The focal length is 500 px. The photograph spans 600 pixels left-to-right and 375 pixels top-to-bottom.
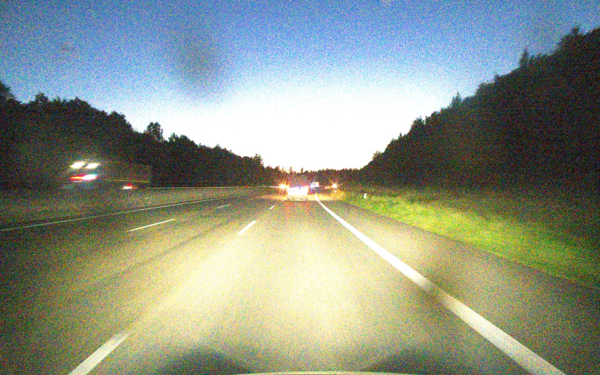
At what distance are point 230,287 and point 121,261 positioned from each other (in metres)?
3.54

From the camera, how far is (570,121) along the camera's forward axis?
27.9m

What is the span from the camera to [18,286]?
7.40m

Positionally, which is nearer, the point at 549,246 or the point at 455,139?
the point at 549,246

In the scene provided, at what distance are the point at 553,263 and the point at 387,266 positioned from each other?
334 cm

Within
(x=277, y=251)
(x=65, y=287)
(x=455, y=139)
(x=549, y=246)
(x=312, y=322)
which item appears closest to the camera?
(x=312, y=322)

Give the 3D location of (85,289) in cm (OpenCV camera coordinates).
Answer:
(-314, 143, 722)

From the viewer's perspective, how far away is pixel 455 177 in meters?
35.0

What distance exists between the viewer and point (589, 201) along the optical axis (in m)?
15.2

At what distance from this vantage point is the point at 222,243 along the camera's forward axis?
13251mm

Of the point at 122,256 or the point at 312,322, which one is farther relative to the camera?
the point at 122,256

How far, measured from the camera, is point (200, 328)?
215 inches

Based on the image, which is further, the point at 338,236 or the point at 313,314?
the point at 338,236

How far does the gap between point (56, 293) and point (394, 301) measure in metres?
4.67

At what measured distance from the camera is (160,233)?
15492 mm

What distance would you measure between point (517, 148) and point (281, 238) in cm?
2103

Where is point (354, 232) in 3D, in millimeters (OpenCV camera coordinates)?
(1678, 1553, 16998)

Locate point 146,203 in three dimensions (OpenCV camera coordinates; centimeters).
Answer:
(-1070, 123, 3412)

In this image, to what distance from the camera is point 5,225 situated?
17.3 metres

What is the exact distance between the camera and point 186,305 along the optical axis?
6.45 meters

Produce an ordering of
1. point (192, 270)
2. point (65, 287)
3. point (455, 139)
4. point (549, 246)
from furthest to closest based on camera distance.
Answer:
1. point (455, 139)
2. point (549, 246)
3. point (192, 270)
4. point (65, 287)

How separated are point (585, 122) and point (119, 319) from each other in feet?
86.8

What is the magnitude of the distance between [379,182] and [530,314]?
6010cm
